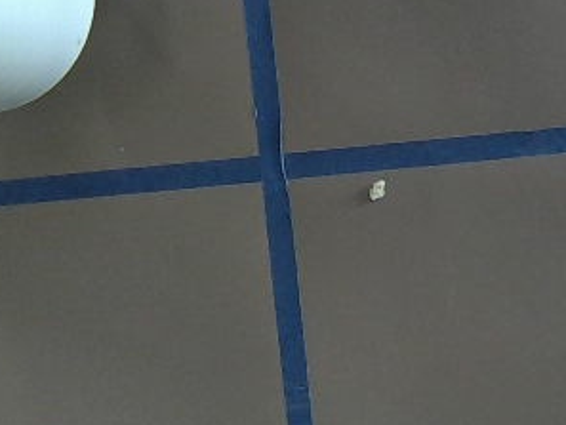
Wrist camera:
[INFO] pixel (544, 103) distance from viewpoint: 324 mm
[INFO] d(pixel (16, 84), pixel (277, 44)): 111 mm
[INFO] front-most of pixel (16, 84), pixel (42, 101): Pixel (16, 84)
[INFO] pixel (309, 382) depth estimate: 342 mm
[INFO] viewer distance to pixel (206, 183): 344 mm
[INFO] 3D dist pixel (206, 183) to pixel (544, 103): 131 mm
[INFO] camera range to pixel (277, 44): 337 mm
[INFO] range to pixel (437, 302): 333 mm
